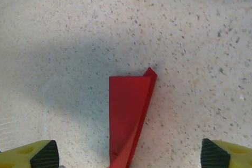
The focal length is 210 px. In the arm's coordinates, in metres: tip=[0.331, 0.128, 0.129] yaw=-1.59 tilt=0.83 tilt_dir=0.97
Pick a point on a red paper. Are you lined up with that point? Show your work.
Red paper: at (128, 108)
Going straight down, the gripper lands at: (224, 107)
Offset right in the image ≈ -0.108 m
Offset up in the image ≈ -0.015 m
Image right, in the arm's axes = (cos(yaw), sin(yaw)) = (cos(-1.59), sin(-1.59)) = (-0.019, -1.000)
Image up, in the arm's axes = (-sin(yaw), cos(yaw)) = (1.000, -0.019)
Move = offset right × image right + offset up × image up = -0.108 × (-0.019, -1.000) + (-0.015) × (1.000, -0.019) = (-0.013, 0.108) m
Target = tip + move = (0.331, 0.128) + (-0.013, 0.108) = (0.318, 0.236) m
Distance to move = √((-0.013)² + 0.108²) = 0.109 m
Lined up (within 0.02 m)? 0.109 ≥ 0.02, so no
